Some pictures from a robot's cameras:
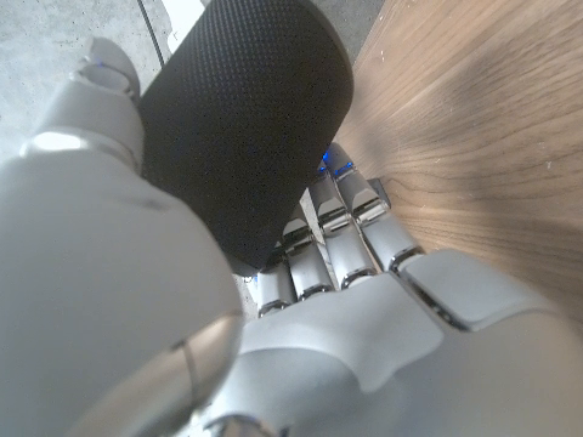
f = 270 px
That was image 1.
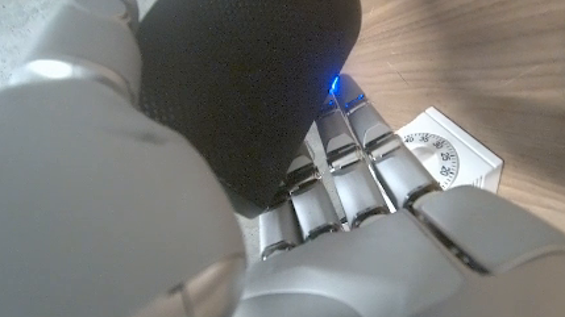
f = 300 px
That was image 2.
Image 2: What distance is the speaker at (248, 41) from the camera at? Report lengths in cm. Around 9.2 centimetres.
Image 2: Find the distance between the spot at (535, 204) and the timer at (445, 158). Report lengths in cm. Around 7.2 centimetres, point to point.
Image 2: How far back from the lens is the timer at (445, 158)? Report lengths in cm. Around 20.9 centimetres.
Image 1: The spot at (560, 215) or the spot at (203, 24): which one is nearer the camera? The spot at (203, 24) is nearer the lens.
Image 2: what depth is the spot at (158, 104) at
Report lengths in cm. That's 9.0 centimetres.
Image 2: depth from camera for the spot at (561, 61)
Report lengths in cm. The depth is 13.5 centimetres.
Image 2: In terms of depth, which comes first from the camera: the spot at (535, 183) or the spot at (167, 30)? The spot at (167, 30) is closest.
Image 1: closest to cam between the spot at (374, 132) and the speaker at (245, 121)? That would be the speaker at (245, 121).
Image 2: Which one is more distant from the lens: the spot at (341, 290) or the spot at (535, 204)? The spot at (535, 204) is more distant.
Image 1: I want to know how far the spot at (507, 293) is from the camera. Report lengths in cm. The depth is 5.8 centimetres.
